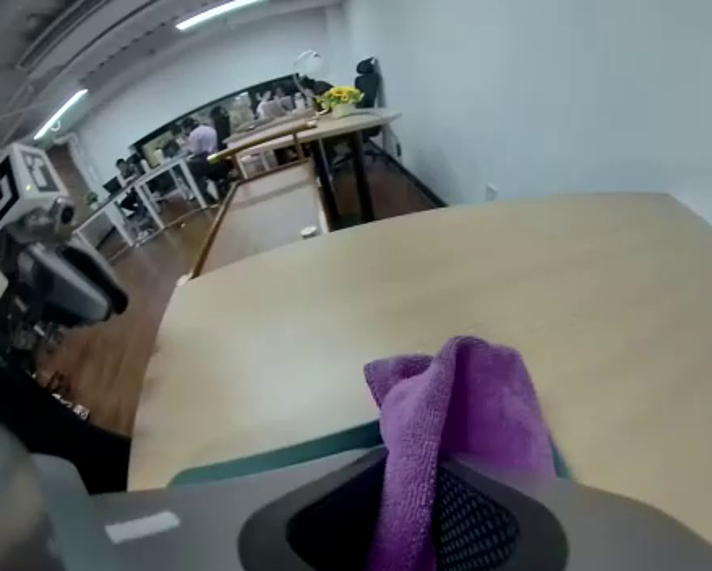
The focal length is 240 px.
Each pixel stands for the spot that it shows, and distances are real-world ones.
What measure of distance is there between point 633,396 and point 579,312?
8.2 centimetres

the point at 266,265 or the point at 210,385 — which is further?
the point at 266,265

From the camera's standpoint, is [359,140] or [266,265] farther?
[359,140]

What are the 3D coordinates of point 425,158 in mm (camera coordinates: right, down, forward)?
(464, -938, 1676)

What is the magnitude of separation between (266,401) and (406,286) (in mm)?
146

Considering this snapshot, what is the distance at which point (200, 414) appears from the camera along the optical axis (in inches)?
6.75

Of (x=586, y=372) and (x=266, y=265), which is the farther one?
(x=266, y=265)

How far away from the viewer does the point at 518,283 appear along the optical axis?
0.620 ft

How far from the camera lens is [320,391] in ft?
0.531

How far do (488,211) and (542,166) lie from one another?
67.6 cm

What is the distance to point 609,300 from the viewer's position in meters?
0.148

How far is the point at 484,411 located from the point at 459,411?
1.2 centimetres

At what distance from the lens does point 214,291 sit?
28.0 cm

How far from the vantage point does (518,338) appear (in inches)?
5.94

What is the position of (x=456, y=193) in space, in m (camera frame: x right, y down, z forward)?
(0.570, -0.563, 1.361)

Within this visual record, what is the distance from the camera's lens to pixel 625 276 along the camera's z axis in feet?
0.528

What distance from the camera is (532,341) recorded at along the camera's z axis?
145 mm

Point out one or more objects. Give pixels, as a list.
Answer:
- cloth (448,411)
